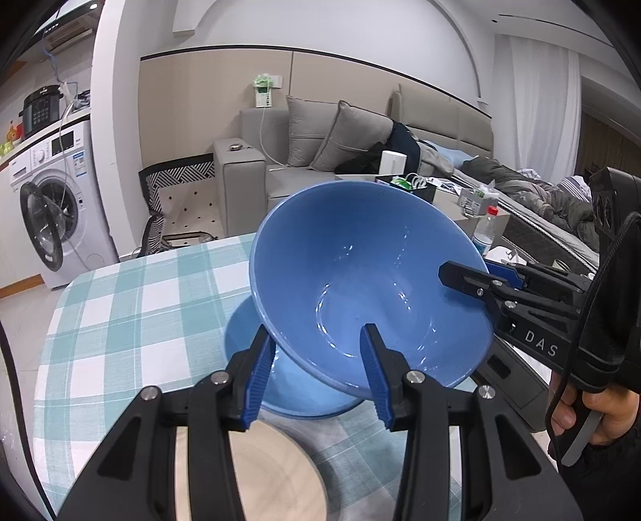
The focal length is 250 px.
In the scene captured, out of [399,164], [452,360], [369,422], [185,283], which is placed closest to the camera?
[452,360]

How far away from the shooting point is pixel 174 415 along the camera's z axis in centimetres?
6.2

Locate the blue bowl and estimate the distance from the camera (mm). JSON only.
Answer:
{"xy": [361, 280], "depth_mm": 211}

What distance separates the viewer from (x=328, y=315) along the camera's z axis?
7.41 inches

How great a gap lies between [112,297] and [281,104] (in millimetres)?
1597

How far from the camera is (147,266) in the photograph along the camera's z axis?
44.0cm

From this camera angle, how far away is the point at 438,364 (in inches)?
5.41

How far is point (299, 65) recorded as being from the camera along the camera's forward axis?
1299 millimetres

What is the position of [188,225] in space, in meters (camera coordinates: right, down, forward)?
(-0.896, -0.280, 1.509)

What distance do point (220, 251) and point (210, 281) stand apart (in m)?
0.101

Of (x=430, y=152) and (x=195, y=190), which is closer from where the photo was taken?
(x=430, y=152)

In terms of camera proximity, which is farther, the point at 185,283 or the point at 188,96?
the point at 188,96

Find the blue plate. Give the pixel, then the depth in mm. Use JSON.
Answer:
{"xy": [296, 397], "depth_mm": 257}

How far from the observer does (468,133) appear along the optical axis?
2.140m

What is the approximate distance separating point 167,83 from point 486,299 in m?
1.820

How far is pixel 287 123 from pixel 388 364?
164.6 cm

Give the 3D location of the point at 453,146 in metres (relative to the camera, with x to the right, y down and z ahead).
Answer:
(1.442, -1.281, 2.117)

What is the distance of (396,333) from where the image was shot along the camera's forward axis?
0.184m

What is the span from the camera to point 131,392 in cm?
22.8

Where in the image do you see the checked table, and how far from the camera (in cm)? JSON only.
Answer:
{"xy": [139, 300], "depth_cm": 36.4}
